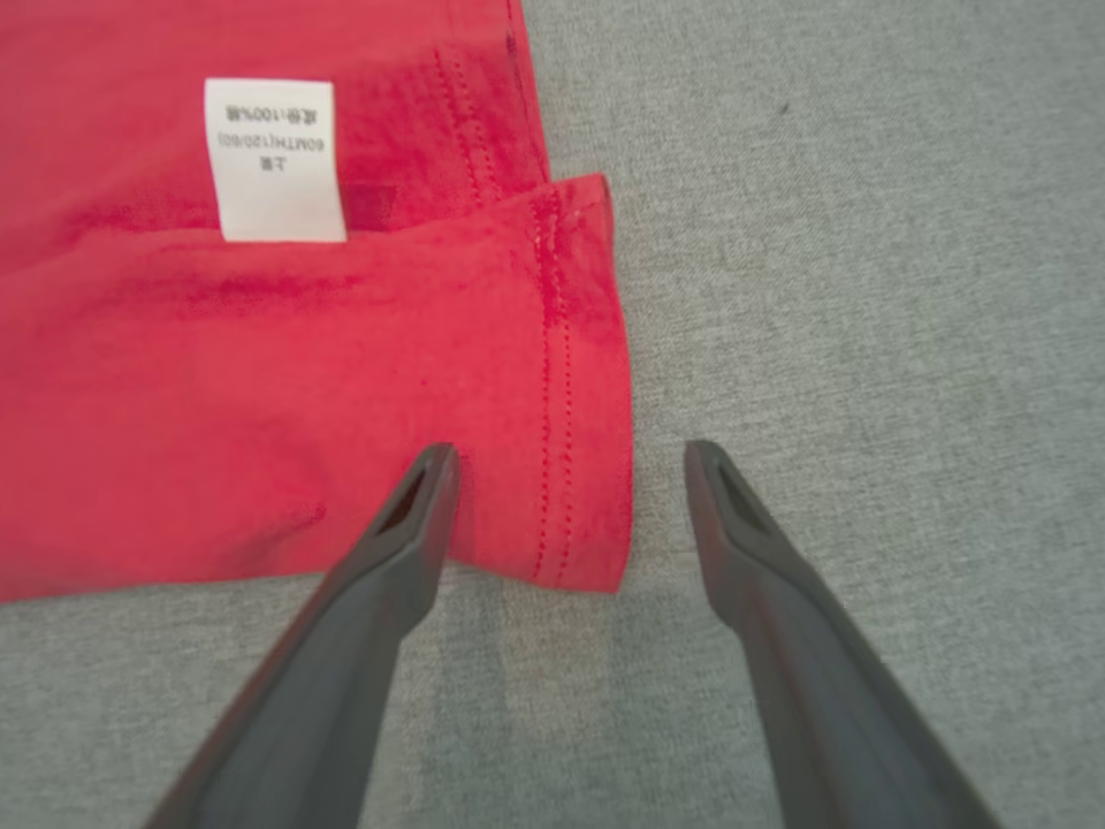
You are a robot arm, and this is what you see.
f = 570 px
Prompt: The garment at <131, 401> doesn't move. Which direction in the frame, up or down, does the small white label have to travel to reach it?
Response: down

Prompt: Is the small white label too broad to fit between fingers with a 1.1 cm opening? Answer yes or no.
Response: yes

